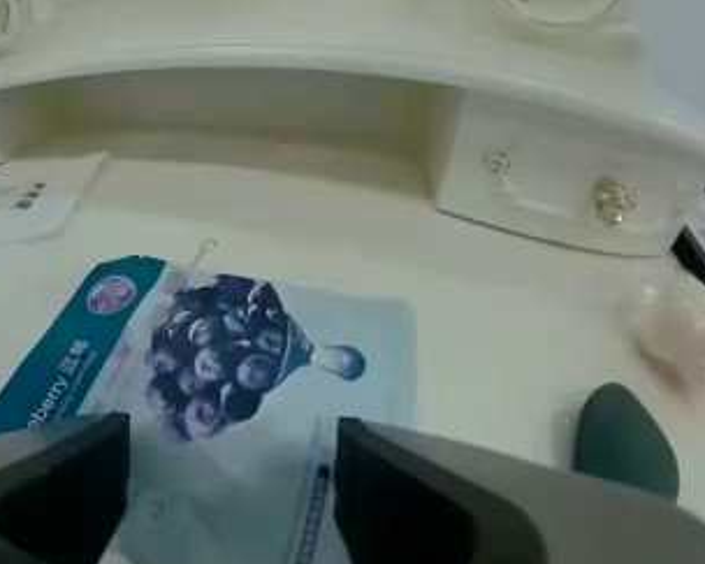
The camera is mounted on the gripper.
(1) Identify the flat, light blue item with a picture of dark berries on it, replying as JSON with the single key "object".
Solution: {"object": "packet"}
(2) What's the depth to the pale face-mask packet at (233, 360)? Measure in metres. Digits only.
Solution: 0.129
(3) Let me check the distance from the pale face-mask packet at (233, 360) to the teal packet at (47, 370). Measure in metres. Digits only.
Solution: 0.079
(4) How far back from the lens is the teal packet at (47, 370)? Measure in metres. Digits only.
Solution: 0.105
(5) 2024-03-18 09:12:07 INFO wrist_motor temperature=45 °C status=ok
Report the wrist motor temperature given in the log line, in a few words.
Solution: 45 °C
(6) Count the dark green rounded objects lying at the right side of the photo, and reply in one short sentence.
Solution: There is one dark green rounded object.
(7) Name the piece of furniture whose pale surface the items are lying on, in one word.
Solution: Desk
